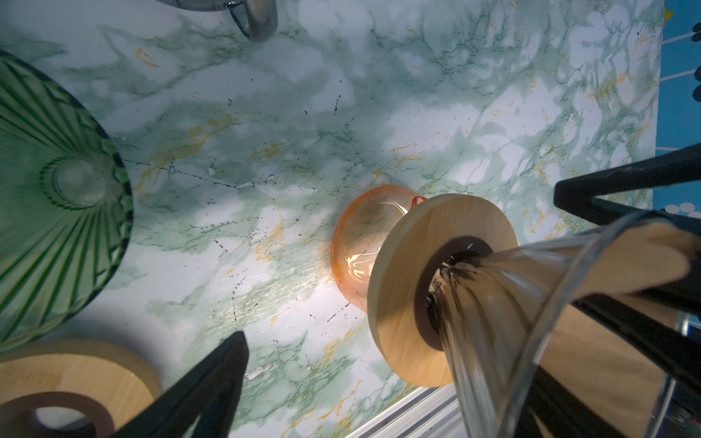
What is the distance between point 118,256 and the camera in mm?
90

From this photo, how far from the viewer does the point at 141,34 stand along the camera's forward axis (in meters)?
0.143

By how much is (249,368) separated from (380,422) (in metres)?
0.152

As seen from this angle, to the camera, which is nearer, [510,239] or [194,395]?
[194,395]

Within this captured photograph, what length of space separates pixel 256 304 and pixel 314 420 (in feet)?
0.397

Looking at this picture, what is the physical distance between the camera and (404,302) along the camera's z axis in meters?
0.119

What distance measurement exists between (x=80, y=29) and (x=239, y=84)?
0.078m

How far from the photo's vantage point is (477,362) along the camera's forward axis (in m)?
0.081

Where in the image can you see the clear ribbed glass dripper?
(493,315)

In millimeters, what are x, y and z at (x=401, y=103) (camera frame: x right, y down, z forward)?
(31, -82, 216)

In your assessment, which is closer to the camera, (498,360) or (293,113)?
(498,360)

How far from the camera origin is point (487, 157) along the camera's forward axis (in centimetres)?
26.5

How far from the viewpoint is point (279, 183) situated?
0.184 metres

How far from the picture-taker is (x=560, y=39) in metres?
0.289

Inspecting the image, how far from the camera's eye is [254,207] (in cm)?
17.9

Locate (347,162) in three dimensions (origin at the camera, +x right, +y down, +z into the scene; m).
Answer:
(-0.015, -0.031, 0.202)

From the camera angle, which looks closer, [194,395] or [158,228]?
[194,395]

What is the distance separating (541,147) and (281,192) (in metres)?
0.305

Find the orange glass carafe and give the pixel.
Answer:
[352, 246]
